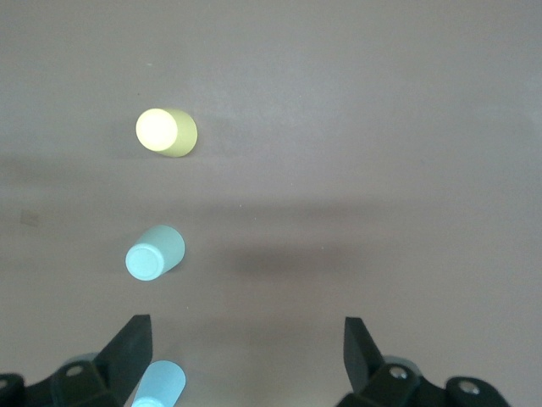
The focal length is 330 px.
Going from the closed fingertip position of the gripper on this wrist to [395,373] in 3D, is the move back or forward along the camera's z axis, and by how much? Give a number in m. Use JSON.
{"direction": "back", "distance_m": 0.060}

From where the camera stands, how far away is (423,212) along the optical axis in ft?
1.784

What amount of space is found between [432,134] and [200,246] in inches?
16.59

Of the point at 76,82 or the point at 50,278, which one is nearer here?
the point at 76,82

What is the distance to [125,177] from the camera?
0.534m

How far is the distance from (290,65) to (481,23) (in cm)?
30.0

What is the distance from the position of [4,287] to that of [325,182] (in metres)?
0.579

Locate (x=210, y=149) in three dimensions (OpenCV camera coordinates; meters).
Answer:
(-0.101, -0.089, 0.527)

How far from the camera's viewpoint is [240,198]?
53.9 centimetres

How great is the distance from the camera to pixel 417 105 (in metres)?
0.517

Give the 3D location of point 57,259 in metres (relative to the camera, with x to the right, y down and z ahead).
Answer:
(-0.369, 0.092, 0.554)

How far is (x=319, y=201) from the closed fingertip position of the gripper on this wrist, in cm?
39.2

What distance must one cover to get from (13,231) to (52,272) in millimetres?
94

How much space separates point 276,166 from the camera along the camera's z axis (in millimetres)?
532

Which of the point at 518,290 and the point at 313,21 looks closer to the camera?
the point at 313,21

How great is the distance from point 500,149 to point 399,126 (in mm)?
171

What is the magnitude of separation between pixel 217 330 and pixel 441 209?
436 millimetres

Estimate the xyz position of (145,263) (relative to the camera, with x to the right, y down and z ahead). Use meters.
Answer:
(-0.184, 0.084, 0.470)

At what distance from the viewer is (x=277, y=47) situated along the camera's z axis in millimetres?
503

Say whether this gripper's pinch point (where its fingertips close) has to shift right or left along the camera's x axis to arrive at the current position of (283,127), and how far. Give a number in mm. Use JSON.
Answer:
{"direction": "right", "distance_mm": 27}

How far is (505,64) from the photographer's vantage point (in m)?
0.508

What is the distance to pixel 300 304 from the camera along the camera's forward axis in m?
0.568

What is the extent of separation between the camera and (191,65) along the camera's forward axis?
19.94 inches

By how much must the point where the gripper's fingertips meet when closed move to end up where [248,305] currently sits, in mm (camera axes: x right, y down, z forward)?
(-32, 115, 404)

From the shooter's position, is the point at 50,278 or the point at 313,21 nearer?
the point at 313,21
